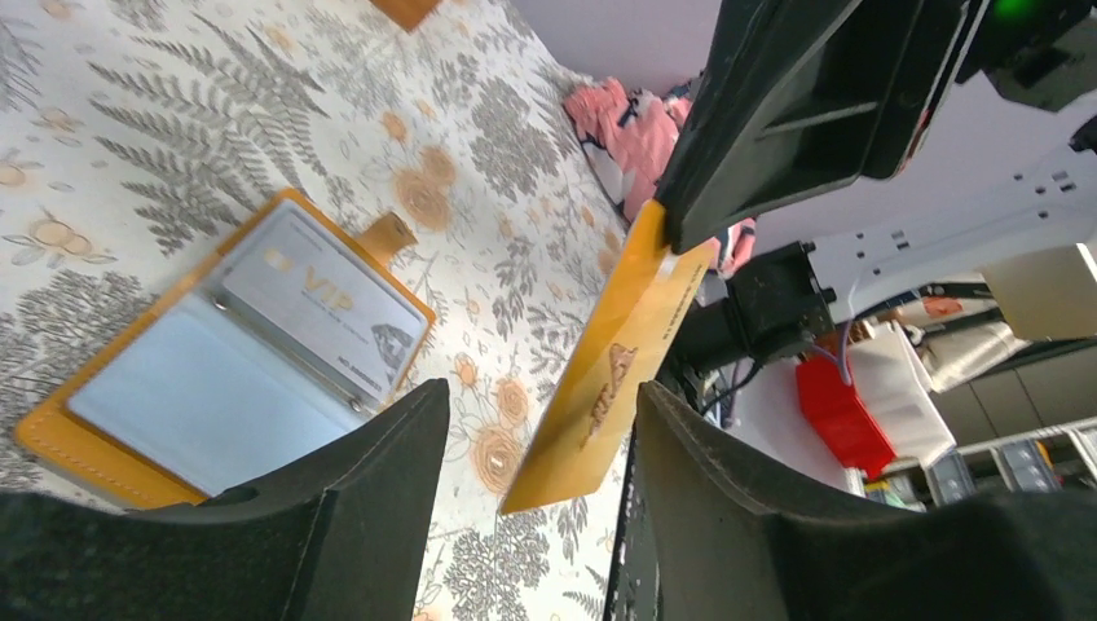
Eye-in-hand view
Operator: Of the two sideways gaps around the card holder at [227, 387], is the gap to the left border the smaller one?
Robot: yes
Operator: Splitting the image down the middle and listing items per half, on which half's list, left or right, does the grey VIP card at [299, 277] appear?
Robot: left
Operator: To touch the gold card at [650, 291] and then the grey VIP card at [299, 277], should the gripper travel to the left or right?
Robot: left
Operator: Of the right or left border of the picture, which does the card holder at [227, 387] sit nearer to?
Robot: left
